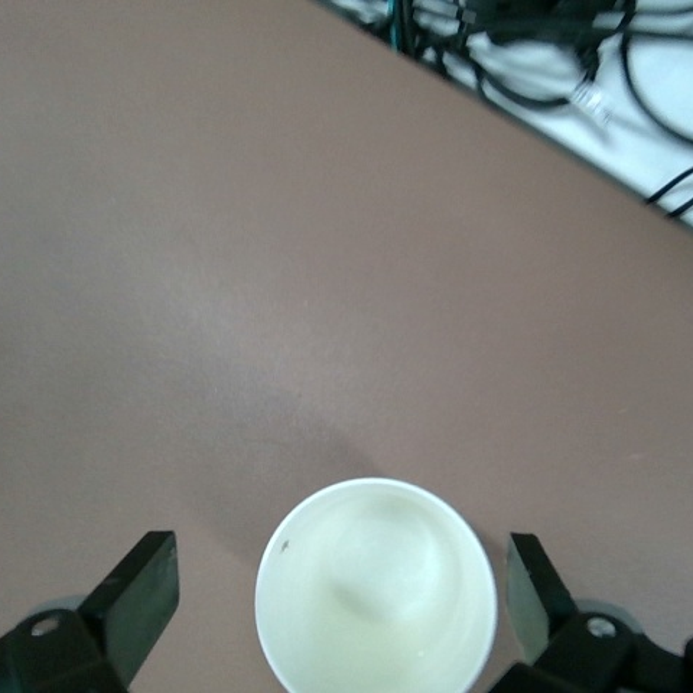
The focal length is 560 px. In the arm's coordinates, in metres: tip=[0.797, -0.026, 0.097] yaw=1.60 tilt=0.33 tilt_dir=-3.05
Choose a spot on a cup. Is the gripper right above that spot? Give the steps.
Cup: at (376, 592)
Spot straight below the gripper: (361, 536)
Error right in the image ~ 0.006 m
Error up in the image ~ -0.025 m
Image right, in the arm's axes = (cos(yaw), sin(yaw)) = (cos(1.60), sin(1.60)) = (-0.029, 1.000)
Image up, in the arm's axes = (-sin(yaw), cos(yaw)) = (-1.000, -0.029)
Move = error right * image right + error up * image up = 0.006 * (-0.029, 1.000) + (-0.025) * (-1.000, -0.029) = (0.025, 0.007) m
Target = tip + move = (0.797, -0.026) + (0.025, 0.007) = (0.822, -0.019) m
Length of the move = sqrt(0.025**2 + 0.007**2) = 0.026 m
Lined up (within 0.02 m)? 0.026 >= 0.02, so no
